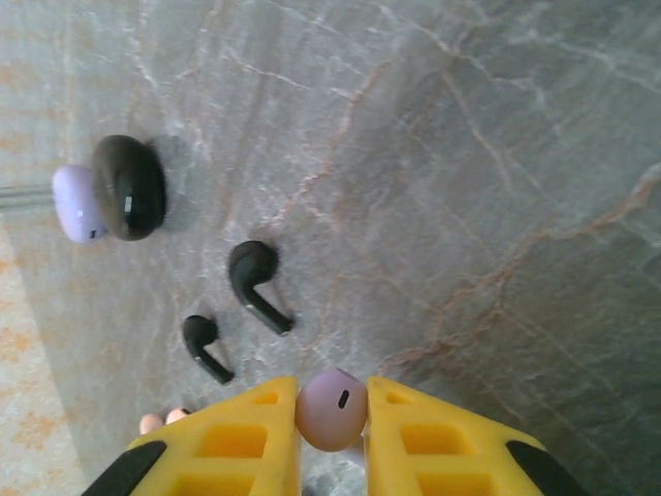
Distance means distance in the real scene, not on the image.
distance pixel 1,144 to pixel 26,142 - 6 inches
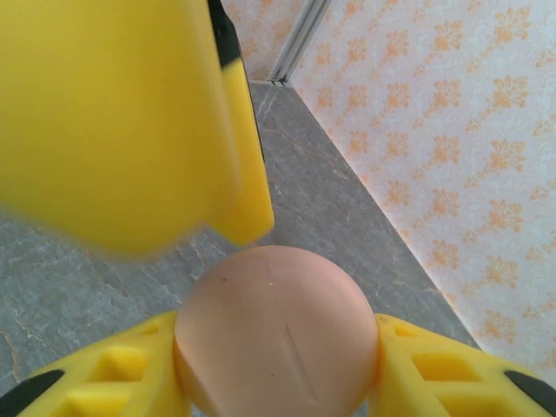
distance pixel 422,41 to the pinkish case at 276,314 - 26 inches
